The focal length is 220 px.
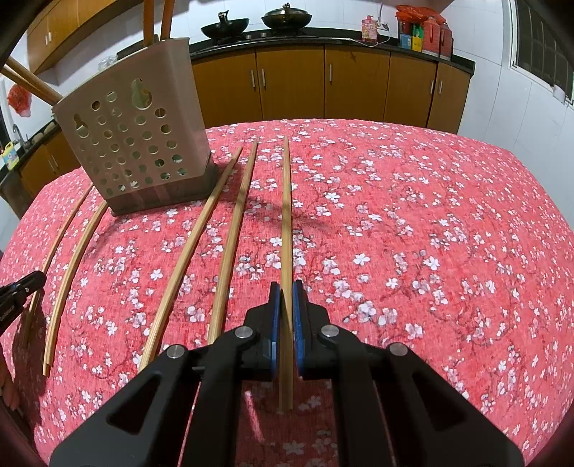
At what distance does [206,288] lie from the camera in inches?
5.22

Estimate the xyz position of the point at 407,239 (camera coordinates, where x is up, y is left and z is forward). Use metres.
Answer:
(-0.005, -0.090, 0.148)

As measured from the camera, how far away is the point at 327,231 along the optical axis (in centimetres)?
15.8

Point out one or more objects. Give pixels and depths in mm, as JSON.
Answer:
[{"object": "cloth", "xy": [431, 252], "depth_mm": 139}, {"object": "holder", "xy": [133, 144], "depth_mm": 137}]

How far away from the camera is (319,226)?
162mm

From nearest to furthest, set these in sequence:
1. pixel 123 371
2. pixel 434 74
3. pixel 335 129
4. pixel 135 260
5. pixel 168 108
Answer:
pixel 123 371 → pixel 168 108 → pixel 135 260 → pixel 335 129 → pixel 434 74

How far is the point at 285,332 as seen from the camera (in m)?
0.11

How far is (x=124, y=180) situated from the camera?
0.16 m

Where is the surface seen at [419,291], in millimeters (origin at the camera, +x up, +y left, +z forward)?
(-38, -86, 121)

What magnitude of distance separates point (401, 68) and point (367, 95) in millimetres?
313

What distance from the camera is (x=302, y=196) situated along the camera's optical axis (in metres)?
0.18

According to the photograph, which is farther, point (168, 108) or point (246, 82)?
point (246, 82)

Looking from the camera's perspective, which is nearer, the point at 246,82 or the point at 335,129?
the point at 335,129

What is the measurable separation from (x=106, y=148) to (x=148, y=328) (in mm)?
150

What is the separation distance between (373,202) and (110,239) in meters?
0.25

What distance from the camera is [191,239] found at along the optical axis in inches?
6.11

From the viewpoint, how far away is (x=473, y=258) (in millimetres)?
131

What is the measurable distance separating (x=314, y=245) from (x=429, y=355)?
105 mm
